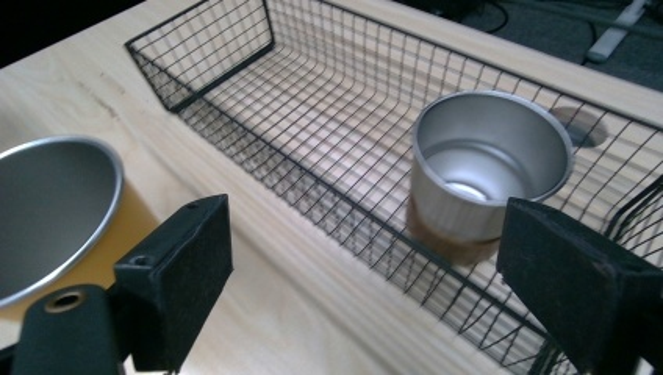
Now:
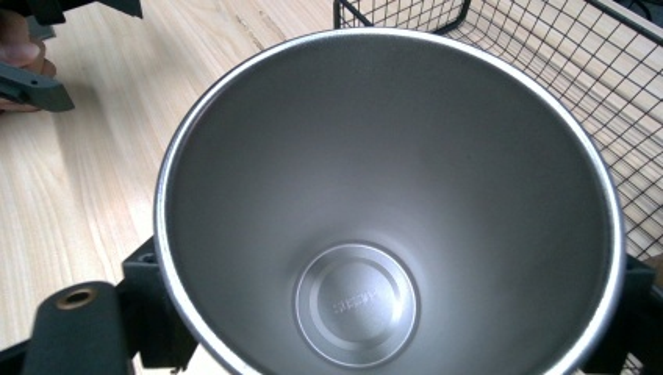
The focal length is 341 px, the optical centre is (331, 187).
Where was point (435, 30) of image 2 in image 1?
[250, 56]
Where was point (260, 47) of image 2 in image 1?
[101, 103]
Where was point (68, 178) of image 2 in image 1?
out of view
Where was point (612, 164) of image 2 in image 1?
[397, 124]
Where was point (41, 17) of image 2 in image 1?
out of view
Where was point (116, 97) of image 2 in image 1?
out of view
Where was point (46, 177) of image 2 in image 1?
out of view
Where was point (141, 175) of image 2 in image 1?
out of view
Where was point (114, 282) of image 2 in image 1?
out of view
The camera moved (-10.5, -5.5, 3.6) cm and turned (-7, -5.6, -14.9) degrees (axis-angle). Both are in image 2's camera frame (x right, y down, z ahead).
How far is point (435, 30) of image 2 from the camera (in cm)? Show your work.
Match in image 1: (250, 56)
Lens distortion: small
Without the rotation = (250, 56) rotated by (7, 5.6, 14.9) degrees = (324, -5)
Shift in x = 324 - 435 = -111 px
Pixels from centre = 324 - 331 = -7 px
Depth = (focal length · move right - pixels from centre · move ahead) / shift = (341 · (-10.5) - (-7) · 3.6) / (-111) = (-3580.5 - (-25.2)) / (-111) = -3555.3 / (-111) = 32.0 cm
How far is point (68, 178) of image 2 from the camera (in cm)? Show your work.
Match in image 1: out of view, so can't triangulate
Depth ≈ 25.8 cm
